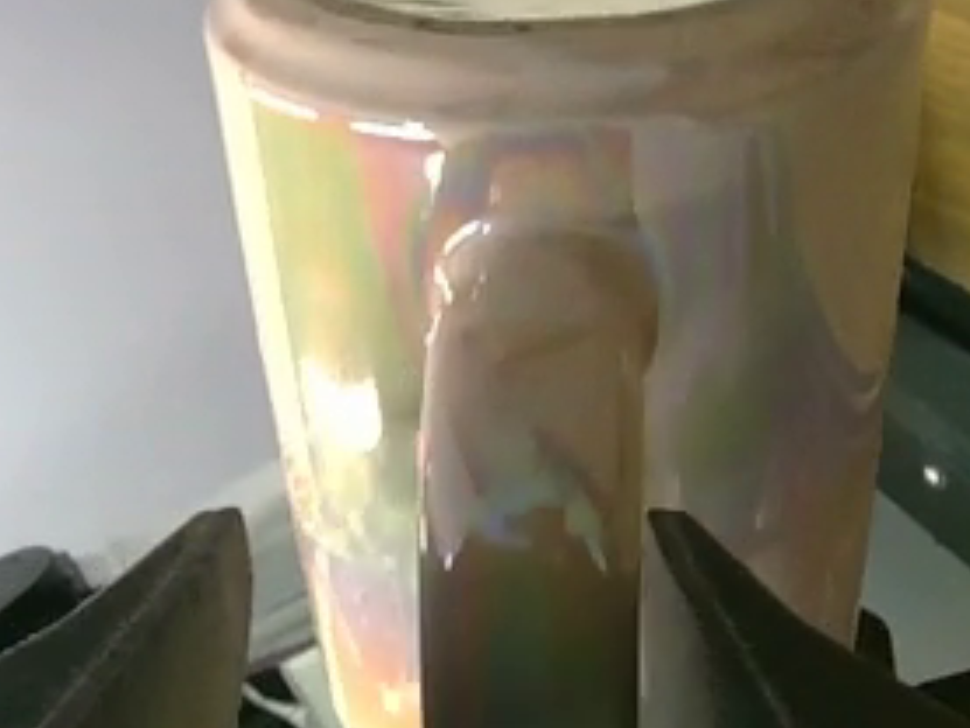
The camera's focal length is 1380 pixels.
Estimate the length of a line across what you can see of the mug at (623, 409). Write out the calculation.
True size ≈ 7.2 cm
Edges: (284, 468), (884, 365)
Size in pixels = √((884 − 284)² + (468 − 365)²) = 609 px
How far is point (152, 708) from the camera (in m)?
0.105
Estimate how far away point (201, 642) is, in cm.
12.2
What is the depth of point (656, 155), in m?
0.128
